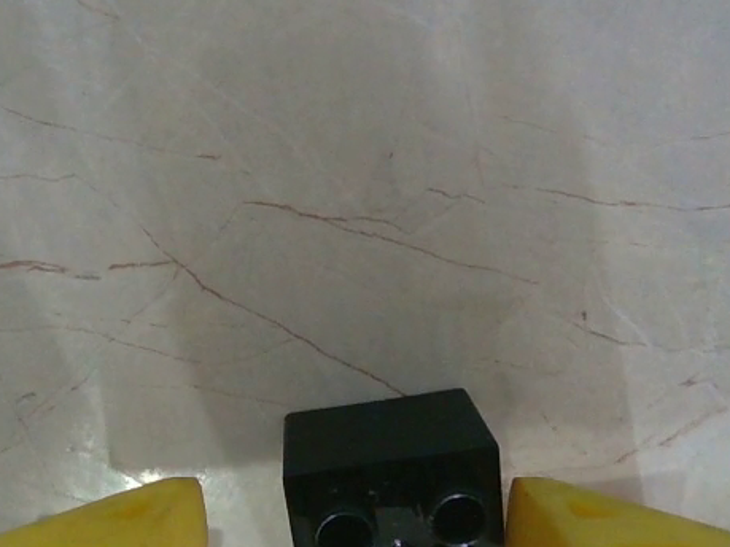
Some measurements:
The point at <613, 366> and the black square lego near <392, 504> are 4.7 centimetres apart.
Along the camera's viewing axis, the black square lego near <392, 504> is 9.1 centimetres out.
Measured point to point, the point at <366, 280> and the point at <105, 150> are 4.5 centimetres apart.
